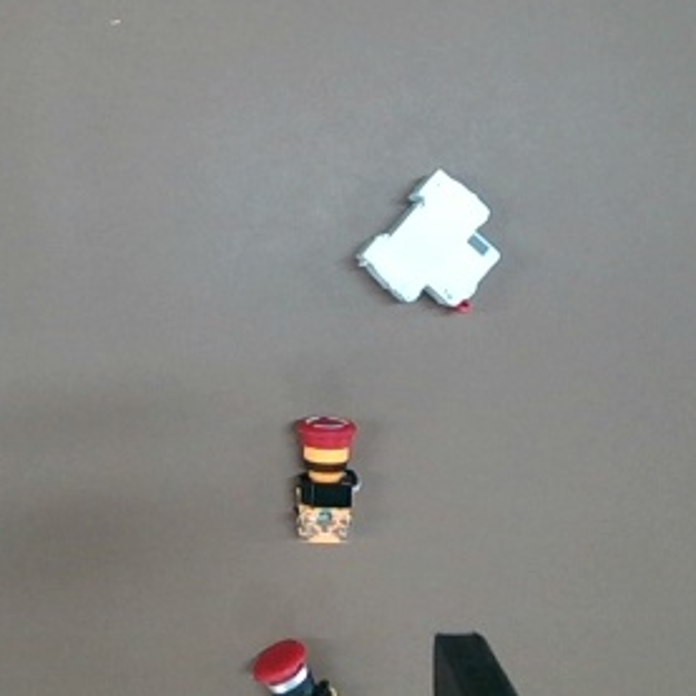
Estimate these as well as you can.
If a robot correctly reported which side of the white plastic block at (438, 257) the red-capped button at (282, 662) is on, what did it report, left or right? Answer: Left
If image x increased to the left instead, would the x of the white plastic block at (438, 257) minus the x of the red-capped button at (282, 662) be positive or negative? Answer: Negative
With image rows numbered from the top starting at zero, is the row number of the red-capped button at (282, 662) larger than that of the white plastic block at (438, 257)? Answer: Yes
